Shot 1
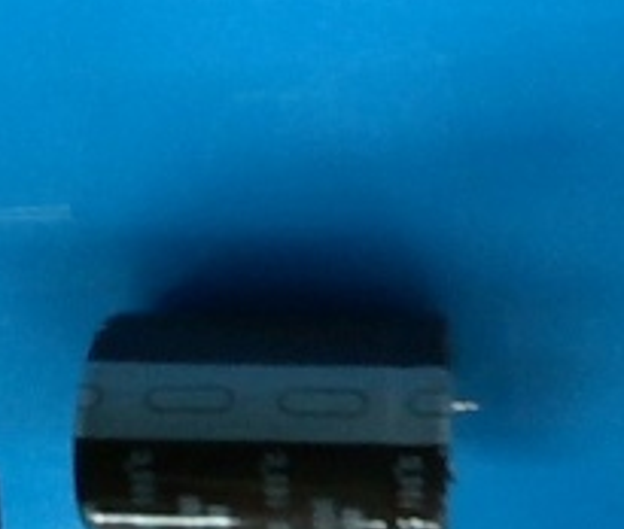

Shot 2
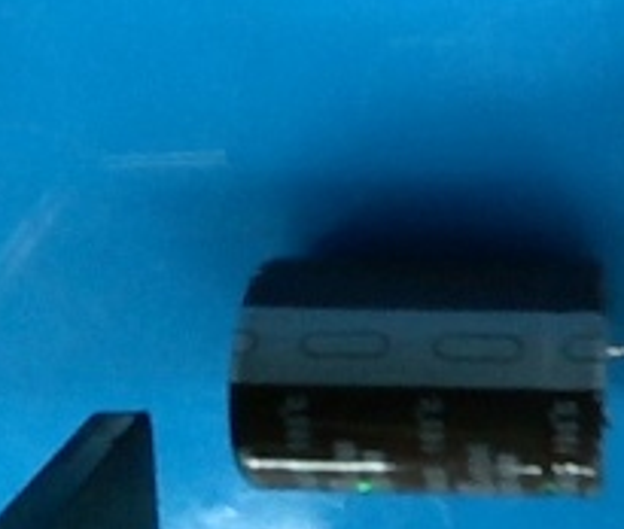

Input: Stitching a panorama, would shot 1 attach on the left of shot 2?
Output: no
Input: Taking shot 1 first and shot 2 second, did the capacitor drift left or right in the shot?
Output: right
